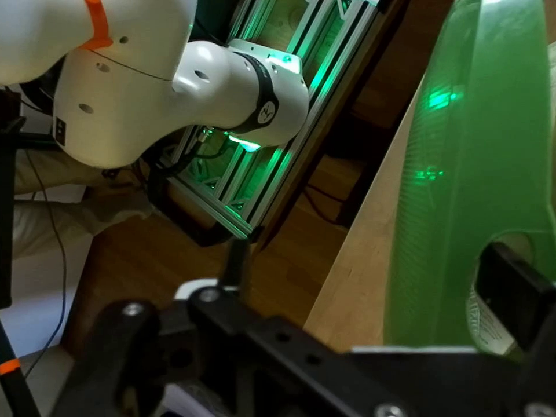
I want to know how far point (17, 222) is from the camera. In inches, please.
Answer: 52.2 in
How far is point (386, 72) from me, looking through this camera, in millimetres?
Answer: 1407 mm
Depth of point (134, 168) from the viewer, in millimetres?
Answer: 986 mm
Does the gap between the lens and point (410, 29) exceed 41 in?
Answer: Yes
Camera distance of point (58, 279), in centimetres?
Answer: 222.4 cm
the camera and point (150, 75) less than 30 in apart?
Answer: Yes
